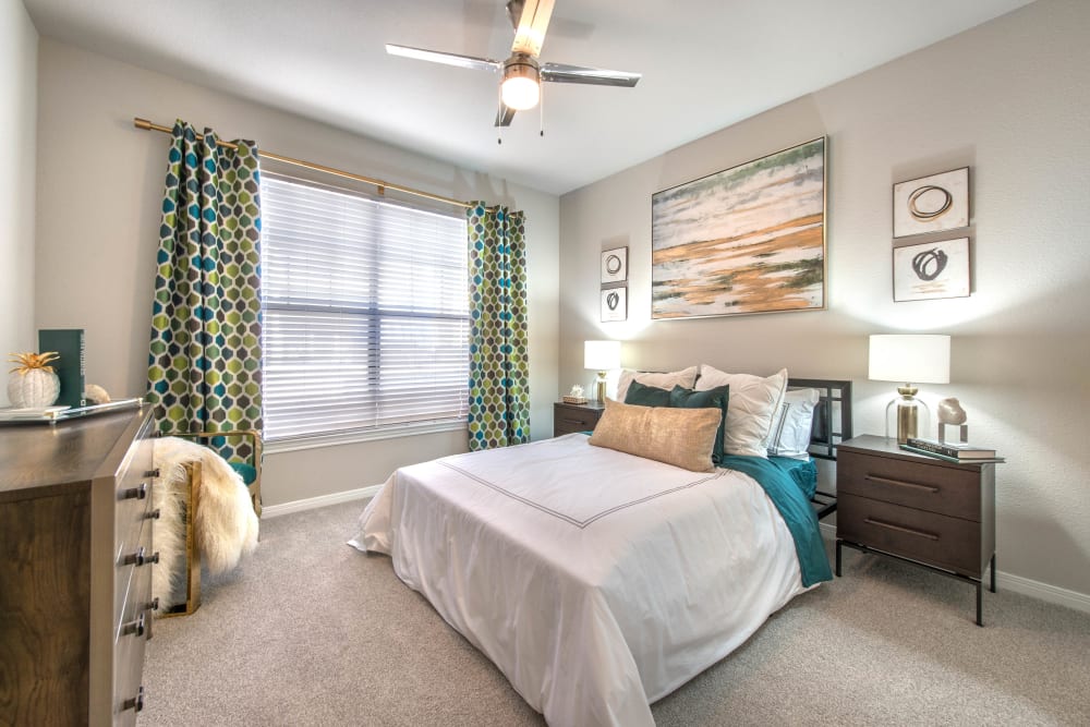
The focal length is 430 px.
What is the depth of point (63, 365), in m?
1.61
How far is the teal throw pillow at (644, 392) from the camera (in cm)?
274.9
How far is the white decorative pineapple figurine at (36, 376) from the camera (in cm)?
144.8
